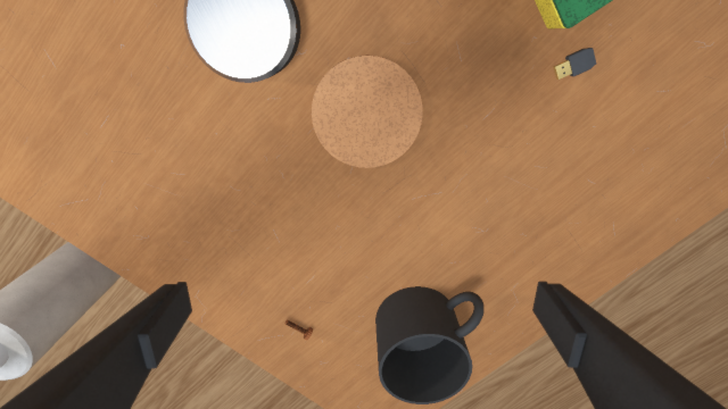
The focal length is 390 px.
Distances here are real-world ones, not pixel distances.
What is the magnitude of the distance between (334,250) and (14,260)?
4.043 feet

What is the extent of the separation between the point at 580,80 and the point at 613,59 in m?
0.030

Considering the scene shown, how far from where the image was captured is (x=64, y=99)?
351 millimetres

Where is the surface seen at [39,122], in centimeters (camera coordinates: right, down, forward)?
(-29.5, -7.5, 35.8)

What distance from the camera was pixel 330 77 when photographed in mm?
343

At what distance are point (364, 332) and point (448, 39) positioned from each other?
1.059 feet

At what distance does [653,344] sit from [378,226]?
4.513ft

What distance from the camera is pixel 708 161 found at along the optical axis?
0.382m

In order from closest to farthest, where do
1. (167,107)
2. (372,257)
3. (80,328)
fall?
(167,107) < (372,257) < (80,328)

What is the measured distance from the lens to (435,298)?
0.420 meters

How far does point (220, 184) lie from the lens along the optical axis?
0.384m

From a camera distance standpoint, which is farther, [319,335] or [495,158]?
[319,335]

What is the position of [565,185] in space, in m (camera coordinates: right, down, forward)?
(0.200, -0.019, 0.390)

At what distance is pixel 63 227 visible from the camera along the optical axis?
40.1cm

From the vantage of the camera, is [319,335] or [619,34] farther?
[319,335]

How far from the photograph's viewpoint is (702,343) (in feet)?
4.281

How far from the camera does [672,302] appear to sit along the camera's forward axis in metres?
1.237
